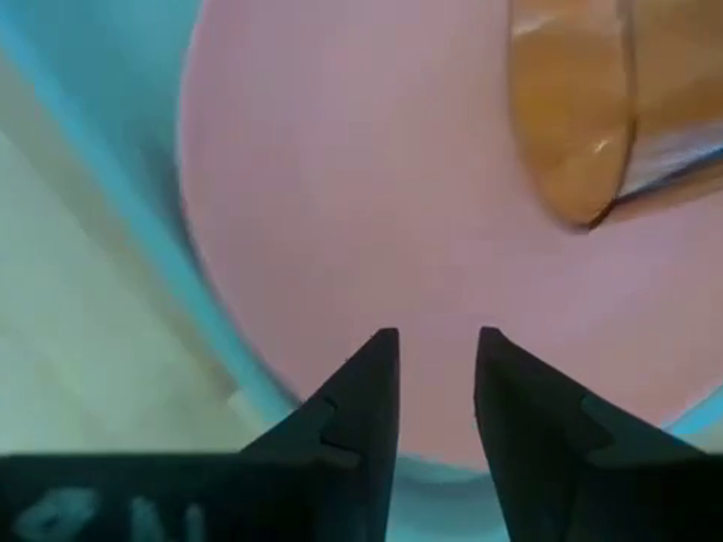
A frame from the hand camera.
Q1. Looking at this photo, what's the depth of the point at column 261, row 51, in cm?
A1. 18.5 cm

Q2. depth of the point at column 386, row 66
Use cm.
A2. 19.0 cm

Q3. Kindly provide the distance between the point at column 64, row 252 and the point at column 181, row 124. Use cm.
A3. 7.4 cm

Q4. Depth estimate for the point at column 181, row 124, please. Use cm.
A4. 18.2 cm

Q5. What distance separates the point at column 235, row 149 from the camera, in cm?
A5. 18.5 cm

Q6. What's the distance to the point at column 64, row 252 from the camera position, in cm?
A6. 20.4 cm

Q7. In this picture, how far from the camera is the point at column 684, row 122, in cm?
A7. 18.4 cm

